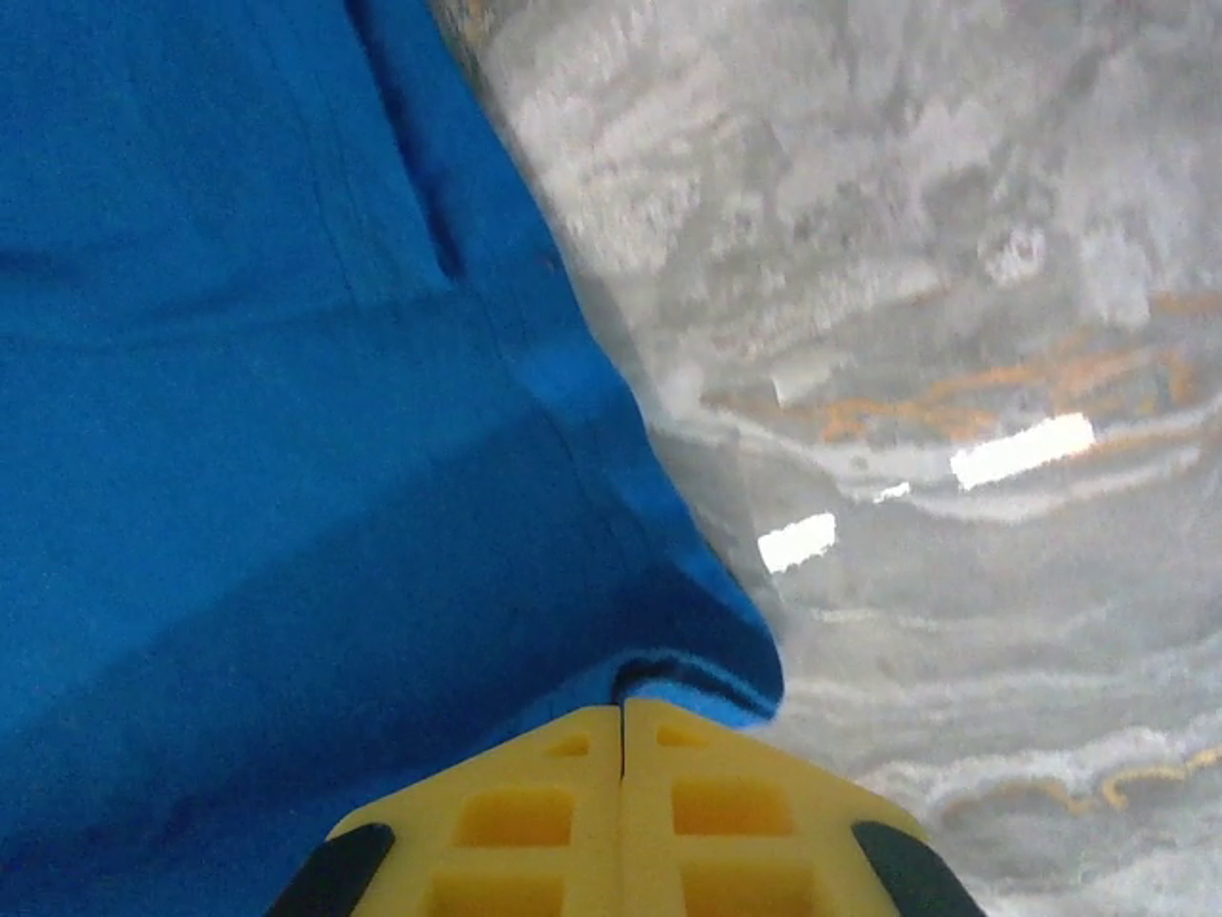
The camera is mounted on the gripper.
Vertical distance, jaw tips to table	2.5 inches
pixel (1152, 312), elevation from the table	0.0 inches
